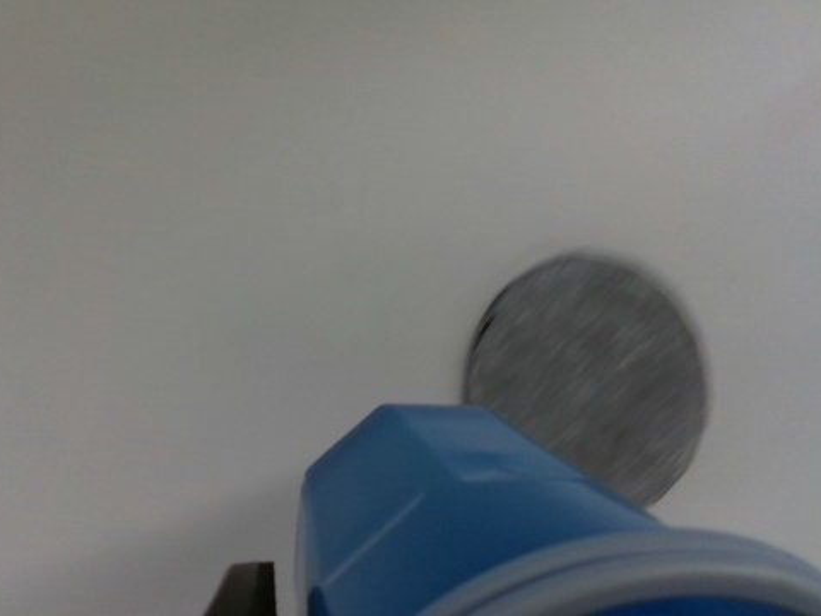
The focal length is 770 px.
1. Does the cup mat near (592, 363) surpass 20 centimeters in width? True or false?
false
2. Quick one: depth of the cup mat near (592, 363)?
268 millimeters
